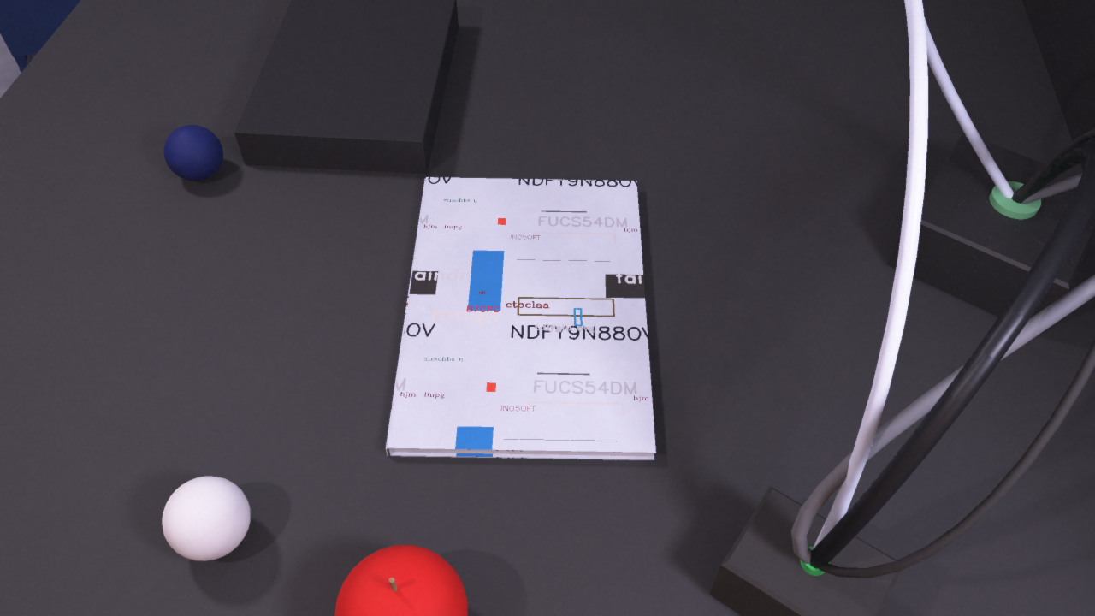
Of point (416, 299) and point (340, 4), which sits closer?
point (416, 299)

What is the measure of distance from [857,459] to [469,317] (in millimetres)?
265

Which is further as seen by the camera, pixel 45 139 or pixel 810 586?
pixel 45 139

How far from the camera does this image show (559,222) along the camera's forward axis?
0.620 meters

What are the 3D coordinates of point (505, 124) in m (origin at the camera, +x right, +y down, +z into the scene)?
(-0.033, -0.143, 0.699)

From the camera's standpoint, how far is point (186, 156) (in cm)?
62.6

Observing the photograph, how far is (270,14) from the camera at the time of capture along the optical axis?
78.9 centimetres

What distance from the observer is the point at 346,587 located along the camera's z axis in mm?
416

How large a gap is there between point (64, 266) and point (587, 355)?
1.169ft

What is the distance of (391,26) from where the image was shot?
0.725 metres

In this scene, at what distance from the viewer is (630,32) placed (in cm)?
77.8

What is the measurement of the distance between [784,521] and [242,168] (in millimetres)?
457

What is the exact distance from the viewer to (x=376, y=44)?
71.0 centimetres

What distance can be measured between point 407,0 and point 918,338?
0.481 meters

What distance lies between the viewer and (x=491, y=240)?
0.608m

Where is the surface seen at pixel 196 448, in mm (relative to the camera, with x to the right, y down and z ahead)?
(-201, 81, 516)

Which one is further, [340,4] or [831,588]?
[340,4]
